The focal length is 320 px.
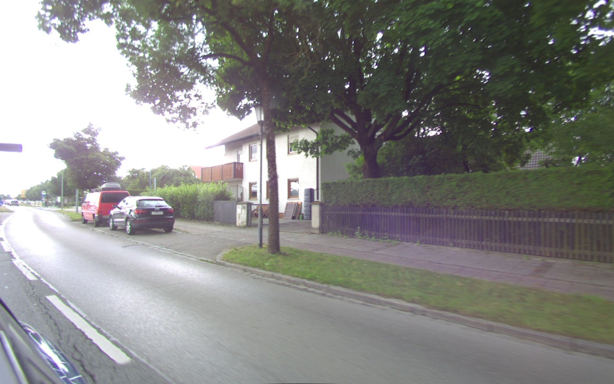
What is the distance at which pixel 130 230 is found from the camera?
1311cm

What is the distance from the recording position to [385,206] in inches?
403

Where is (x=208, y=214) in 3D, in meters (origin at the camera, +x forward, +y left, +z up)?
(18.55, 5.47, -1.33)

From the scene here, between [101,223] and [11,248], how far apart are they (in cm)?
785

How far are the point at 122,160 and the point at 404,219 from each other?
22.1m

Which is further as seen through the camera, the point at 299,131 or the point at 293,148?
the point at 299,131

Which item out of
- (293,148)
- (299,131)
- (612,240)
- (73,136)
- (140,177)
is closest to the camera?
(612,240)

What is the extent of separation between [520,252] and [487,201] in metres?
1.38

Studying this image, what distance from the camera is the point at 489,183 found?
26.5 ft

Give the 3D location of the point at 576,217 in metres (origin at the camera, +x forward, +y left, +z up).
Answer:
(7.20, -6.18, -0.59)

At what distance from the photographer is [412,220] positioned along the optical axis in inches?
383

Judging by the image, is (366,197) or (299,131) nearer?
(366,197)

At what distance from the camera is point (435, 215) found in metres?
9.10

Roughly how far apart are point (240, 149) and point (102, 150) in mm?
10159

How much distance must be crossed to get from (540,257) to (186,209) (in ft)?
59.7

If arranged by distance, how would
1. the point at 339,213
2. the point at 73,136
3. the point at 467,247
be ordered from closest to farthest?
1. the point at 467,247
2. the point at 339,213
3. the point at 73,136

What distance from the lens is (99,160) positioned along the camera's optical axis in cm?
2145

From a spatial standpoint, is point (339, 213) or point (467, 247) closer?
point (467, 247)

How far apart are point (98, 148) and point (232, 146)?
9.64 metres

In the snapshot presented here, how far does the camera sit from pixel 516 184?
7.63m

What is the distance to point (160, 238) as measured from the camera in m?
12.7

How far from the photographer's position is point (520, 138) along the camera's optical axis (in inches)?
485

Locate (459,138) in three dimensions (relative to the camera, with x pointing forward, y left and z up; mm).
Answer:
(11692, -5776, 1874)
